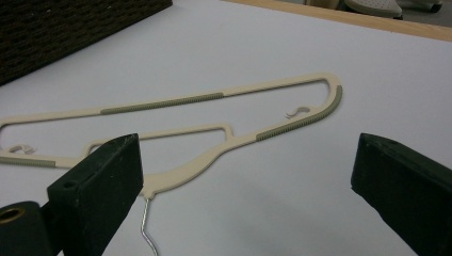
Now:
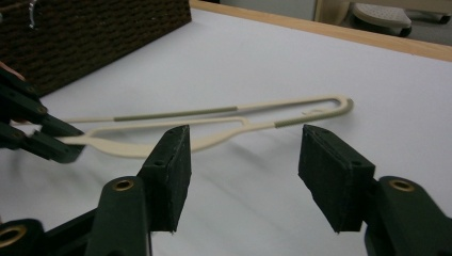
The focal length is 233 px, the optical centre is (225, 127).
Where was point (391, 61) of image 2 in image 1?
[370, 38]
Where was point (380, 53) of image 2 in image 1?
[359, 31]
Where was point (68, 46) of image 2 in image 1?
[38, 27]
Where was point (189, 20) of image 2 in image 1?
[169, 4]
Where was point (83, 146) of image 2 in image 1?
moved
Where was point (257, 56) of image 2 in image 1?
[236, 36]
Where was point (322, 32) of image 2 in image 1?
[304, 13]
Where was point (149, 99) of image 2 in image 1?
[123, 80]
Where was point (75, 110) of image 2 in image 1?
[45, 93]
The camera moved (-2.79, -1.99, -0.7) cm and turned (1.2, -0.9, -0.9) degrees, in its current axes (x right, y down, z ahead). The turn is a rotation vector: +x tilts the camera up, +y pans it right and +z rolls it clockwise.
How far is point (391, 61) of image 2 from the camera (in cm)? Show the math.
In image 1: (370, 38)
Lens distortion: small
Without the rotation = (370, 38) rotated by (-1.2, 0.9, 0.9) degrees = (375, 45)
Disparity in x = 375 - 391 = -16 px
Pixels from centre = 375 - 225 = 150 px
Depth = (focal length × move right - pixels from centre × move ahead) / disparity = (233 × (-2.79) - 150 × (-0.7)) / (-16) = (-650.07 - (-105)) / (-16) = -545.07 / (-16) = 34.1 cm
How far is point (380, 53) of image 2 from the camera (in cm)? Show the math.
In image 1: (359, 31)
Lens distortion: small
Without the rotation = (359, 31) rotated by (-1.2, 0.9, 0.9) degrees = (364, 38)
Disparity in x = 364 - 380 = -16 px
Pixels from centre = 364 - 225 = 139 px
Depth = (focal length × move right - pixels from centre × move ahead) / disparity = (233 × (-2.79) - 139 × (-0.7)) / (-16) = (-650.07 - (-97.3)) / (-16) = -552.77 / (-16) = 34.5 cm
